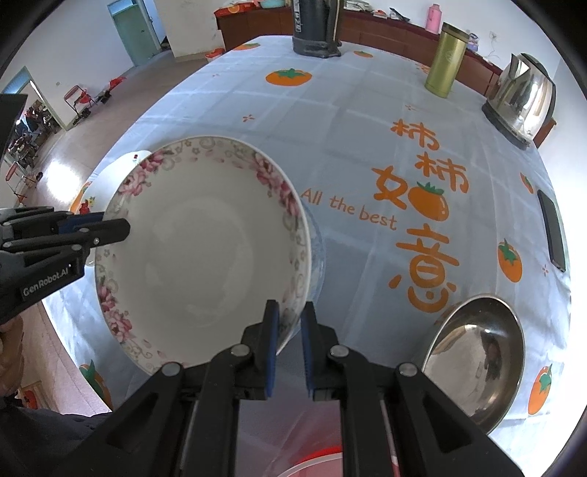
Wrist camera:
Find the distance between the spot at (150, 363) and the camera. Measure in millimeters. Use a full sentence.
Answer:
Along the camera's viewing axis, the spot at (150, 363) is 127 mm out.
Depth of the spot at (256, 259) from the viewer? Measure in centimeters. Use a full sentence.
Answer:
The spot at (256, 259) appears at a camera distance of 15.0 cm.
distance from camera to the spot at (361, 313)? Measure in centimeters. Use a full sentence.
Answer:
The camera sees the spot at (361, 313) at a depth of 18.4 cm.
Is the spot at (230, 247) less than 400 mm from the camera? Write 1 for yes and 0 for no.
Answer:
1
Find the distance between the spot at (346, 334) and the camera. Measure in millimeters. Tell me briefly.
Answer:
The depth of the spot at (346, 334) is 179 mm.
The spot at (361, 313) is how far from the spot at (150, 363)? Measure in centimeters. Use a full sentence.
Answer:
A straight line from the spot at (150, 363) to the spot at (361, 313) would be 17.6 cm long.
